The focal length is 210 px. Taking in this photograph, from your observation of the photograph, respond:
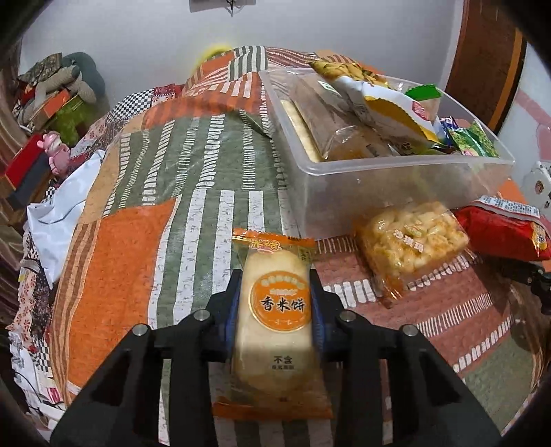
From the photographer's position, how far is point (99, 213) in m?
0.185

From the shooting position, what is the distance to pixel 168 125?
220 mm

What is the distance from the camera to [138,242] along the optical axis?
0.487 feet

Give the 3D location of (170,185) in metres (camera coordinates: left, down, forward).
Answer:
(0.099, -0.035, 0.180)

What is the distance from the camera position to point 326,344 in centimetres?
6.7

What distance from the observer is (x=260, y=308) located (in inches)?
3.50

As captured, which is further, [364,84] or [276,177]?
[276,177]

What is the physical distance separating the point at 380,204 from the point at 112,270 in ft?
0.696

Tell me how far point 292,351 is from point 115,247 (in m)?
0.173

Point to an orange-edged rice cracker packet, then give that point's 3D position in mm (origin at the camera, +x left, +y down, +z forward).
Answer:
(276, 330), at (0, 46, 82)

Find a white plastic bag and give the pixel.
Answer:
[59,220]

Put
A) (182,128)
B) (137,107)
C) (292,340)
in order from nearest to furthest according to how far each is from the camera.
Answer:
(292,340)
(182,128)
(137,107)

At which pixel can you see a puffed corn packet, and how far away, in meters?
[413, 241], 0.104 meters

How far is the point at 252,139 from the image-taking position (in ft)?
0.692

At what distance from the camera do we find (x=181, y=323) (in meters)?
0.071

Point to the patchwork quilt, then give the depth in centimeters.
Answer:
[138, 275], 12.8 centimeters

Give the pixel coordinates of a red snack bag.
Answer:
(499,234)

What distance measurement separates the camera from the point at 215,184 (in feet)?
0.581

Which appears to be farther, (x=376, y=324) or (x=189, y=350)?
(x=376, y=324)

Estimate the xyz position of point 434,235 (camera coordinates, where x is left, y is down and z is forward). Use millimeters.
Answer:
(-98, 8, 105)

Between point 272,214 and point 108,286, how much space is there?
0.152 meters

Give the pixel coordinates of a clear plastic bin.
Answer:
(396, 186)
